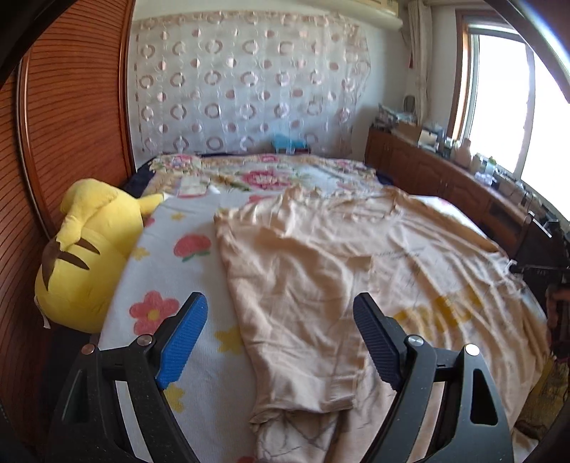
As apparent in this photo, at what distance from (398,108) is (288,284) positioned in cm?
243.4

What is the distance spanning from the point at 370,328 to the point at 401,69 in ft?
8.39

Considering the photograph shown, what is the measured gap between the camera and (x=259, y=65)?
1.40m

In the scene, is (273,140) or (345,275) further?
(273,140)

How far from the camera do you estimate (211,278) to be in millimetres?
212

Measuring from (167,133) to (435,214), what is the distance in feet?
6.55

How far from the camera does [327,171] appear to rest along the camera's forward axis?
1.21m

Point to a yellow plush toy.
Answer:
(86, 253)

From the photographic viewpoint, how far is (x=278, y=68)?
4.732ft

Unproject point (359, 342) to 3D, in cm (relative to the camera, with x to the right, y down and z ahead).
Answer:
(6.4, 8.2, 15.4)

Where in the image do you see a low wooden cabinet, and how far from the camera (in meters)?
[445, 182], 1.135 meters

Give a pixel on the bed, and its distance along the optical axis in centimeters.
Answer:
(200, 356), 14.6 centimeters

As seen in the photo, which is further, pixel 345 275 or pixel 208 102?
pixel 208 102

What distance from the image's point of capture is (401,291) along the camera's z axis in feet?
0.68

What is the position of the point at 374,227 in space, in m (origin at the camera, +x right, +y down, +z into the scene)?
(0.139, -0.017, 0.303)

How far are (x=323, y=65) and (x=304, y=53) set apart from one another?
20.0 centimetres

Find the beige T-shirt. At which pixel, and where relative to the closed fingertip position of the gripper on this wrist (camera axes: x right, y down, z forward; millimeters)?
(356, 271), offset (83, -1, 96)

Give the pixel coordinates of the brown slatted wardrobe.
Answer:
(71, 142)

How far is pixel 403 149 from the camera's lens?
1489 millimetres

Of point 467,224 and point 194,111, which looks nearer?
point 467,224

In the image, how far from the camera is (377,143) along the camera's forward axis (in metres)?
1.82

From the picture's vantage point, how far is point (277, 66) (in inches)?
56.09
